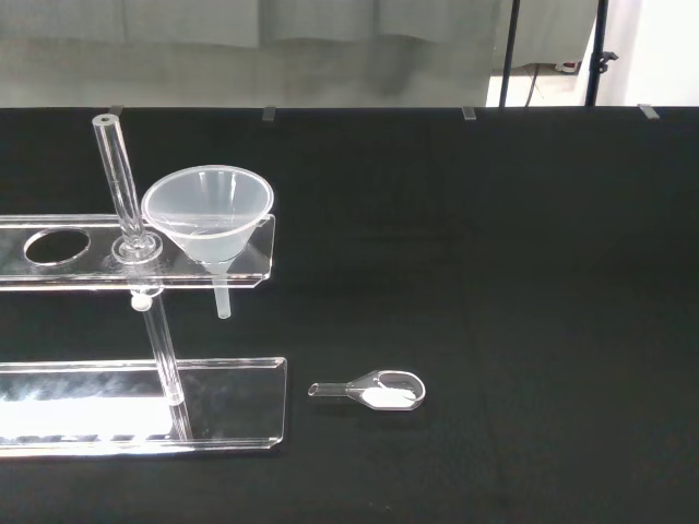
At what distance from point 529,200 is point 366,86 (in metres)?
0.60

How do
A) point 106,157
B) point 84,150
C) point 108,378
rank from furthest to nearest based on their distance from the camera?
point 84,150
point 108,378
point 106,157

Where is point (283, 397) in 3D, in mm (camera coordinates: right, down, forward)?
(-63, 124, 613)

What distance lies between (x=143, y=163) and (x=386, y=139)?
345 mm

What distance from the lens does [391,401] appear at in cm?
60.7

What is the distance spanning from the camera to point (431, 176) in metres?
0.91

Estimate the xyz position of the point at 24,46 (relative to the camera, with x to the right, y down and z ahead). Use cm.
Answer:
(-60.9, -40.4, 125.1)

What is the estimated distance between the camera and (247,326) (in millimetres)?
684

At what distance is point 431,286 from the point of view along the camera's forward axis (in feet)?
2.42

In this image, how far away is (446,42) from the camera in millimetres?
1313

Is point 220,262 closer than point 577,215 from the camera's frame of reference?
Yes

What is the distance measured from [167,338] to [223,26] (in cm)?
84.0

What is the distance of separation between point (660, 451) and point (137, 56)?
1.12 m

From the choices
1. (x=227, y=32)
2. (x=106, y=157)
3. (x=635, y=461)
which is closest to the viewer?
(x=106, y=157)

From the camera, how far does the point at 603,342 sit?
2.227 ft

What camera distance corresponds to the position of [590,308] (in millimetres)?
716

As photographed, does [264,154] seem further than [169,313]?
Yes

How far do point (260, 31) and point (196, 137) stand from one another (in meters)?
0.38

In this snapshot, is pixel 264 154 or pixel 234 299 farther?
pixel 264 154

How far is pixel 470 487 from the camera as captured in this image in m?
0.55

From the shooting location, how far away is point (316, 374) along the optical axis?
636 millimetres

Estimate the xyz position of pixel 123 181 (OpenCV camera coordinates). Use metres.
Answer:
(-0.155, -0.055, 0.455)

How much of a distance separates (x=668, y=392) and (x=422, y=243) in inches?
12.04
